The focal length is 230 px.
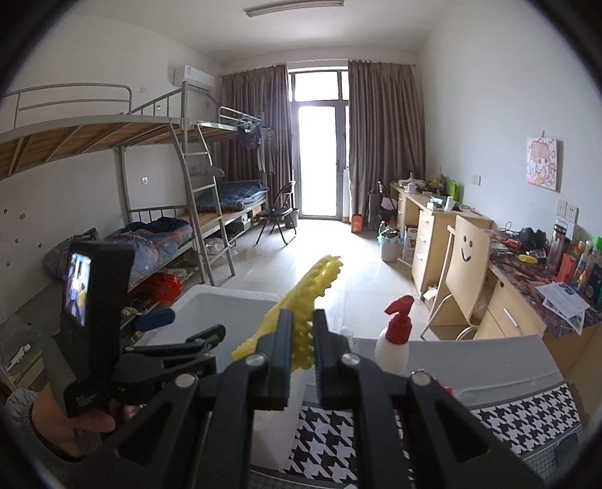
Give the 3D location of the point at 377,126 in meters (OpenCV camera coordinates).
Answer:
(1.147, -1.959, 2.942)

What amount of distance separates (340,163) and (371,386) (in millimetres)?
3775

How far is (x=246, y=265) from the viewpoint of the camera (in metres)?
2.388

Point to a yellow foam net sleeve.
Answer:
(305, 297)

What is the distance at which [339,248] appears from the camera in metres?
2.741

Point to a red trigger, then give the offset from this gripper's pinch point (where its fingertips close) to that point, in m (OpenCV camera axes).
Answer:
(395, 339), offset (0.099, 0.052, 0.092)

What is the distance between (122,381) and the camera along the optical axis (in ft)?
0.294

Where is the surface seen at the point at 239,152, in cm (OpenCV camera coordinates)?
(-104.3, -174.4, 352.2)

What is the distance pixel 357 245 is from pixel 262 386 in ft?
9.385

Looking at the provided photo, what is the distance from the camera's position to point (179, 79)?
212.5 cm

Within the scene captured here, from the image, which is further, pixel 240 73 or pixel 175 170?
pixel 240 73

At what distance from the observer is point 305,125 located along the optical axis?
3314mm

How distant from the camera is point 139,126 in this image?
3.842ft

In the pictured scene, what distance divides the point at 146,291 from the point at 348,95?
362.7 cm

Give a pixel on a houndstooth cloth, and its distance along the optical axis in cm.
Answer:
(327, 440), 23.6 cm

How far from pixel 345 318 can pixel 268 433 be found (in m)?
1.540

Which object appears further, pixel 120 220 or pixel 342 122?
pixel 342 122

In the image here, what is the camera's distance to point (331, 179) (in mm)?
3600

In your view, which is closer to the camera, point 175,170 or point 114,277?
point 114,277

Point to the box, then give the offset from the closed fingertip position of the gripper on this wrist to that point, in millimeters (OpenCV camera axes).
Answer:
(222, 305), offset (-107, 29, 164)

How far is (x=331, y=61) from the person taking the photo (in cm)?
267.1
